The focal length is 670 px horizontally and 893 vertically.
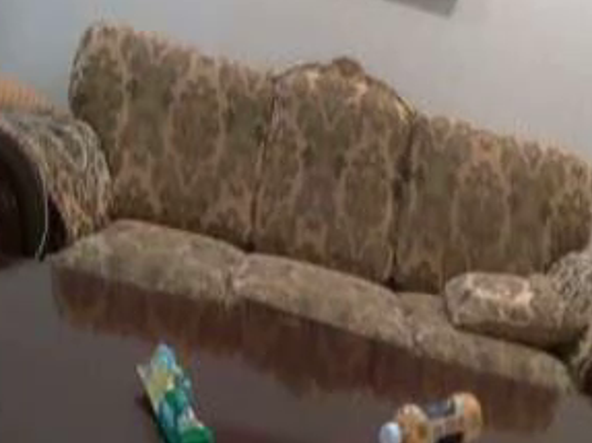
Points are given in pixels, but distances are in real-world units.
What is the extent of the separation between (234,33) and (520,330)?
1.502 m

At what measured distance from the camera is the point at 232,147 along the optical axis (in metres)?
2.579

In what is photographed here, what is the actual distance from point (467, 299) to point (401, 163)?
1.835ft

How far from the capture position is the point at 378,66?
285.6 cm

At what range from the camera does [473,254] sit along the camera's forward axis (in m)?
2.527

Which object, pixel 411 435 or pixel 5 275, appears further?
pixel 5 275

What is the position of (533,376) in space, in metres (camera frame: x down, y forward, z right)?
(0.347, 1.942, 0.713)

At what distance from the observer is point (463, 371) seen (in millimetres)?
1566

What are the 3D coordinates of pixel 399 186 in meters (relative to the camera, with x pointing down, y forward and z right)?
(-0.101, 2.593, 0.407)

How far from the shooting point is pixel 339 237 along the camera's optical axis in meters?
2.549

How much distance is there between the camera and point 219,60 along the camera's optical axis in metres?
2.625

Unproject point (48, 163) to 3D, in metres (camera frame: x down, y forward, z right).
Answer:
(-0.128, 2.072, -0.739)

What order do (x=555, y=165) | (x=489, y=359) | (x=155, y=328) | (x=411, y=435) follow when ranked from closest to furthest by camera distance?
(x=411, y=435)
(x=155, y=328)
(x=489, y=359)
(x=555, y=165)

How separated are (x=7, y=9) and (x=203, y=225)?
1120 millimetres

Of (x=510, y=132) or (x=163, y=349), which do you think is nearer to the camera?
(x=163, y=349)

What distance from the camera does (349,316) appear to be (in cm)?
199.6

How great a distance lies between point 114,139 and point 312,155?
2.429ft

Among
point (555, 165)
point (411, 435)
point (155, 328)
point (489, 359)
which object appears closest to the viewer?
point (411, 435)

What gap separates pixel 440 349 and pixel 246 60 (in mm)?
1351

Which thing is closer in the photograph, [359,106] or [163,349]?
[163,349]

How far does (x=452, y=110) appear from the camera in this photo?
286.1cm

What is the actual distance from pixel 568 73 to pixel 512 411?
1.786m

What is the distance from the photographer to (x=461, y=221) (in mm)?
2539
